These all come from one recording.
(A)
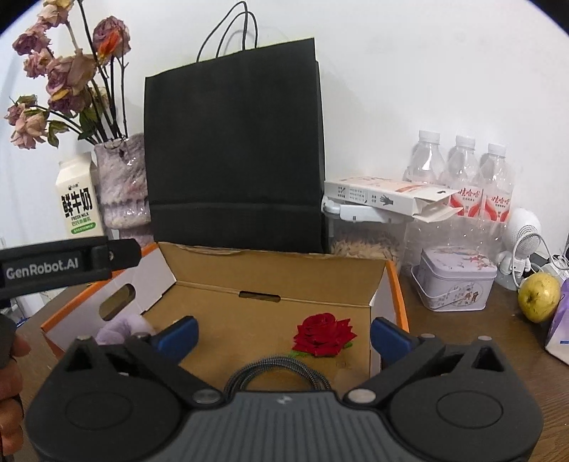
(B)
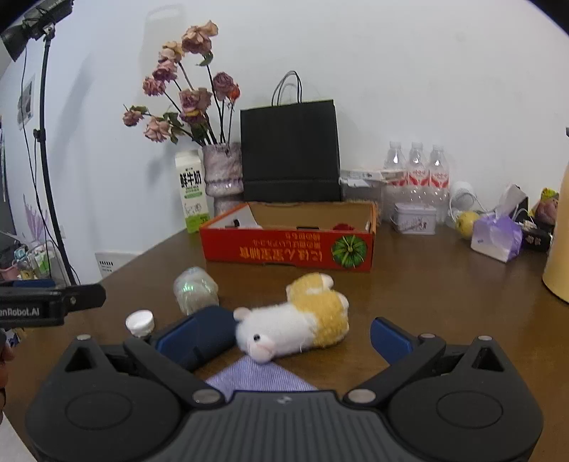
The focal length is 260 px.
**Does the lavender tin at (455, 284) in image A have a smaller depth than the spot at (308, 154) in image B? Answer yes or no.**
Yes

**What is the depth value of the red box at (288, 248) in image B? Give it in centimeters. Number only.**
46.3

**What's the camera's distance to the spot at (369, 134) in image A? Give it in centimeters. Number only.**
36.1

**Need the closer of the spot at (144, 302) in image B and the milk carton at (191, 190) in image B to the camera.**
spot at (144, 302) in image B

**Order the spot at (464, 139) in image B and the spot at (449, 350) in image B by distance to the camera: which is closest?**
spot at (449, 350) in image B

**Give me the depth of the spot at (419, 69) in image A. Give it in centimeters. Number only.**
29.1

